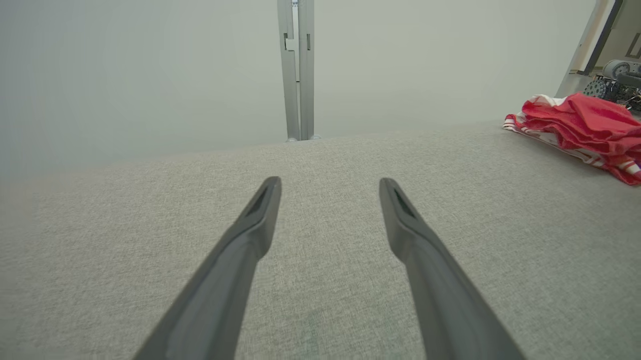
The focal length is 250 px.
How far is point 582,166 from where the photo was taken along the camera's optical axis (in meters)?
0.321

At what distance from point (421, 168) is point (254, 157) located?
0.728ft

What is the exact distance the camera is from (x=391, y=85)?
0.700 metres

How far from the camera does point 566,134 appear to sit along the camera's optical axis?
0.324m

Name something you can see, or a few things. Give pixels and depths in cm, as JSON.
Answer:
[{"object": "garment", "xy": [581, 127], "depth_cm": 30.7}, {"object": "grey upright post", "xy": [297, 70], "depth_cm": 61.4}]

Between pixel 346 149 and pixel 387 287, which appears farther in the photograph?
pixel 346 149

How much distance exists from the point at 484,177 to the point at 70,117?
0.821 meters

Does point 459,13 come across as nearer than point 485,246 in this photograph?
No

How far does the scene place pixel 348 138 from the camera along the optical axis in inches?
15.80

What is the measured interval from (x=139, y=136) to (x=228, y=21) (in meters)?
0.356

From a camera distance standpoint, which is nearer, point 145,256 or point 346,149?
point 145,256

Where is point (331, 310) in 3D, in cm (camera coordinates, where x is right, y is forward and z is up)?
(0.8, 15.8, -9.2)

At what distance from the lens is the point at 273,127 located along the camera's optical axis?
0.676m

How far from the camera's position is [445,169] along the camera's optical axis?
30.3 cm

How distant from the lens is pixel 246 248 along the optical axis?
0.238 feet

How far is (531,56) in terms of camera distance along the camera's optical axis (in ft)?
2.533

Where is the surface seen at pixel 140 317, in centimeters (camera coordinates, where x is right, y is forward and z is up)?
(-11.7, 15.2, -9.6)

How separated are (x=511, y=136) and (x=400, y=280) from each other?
14.94 inches
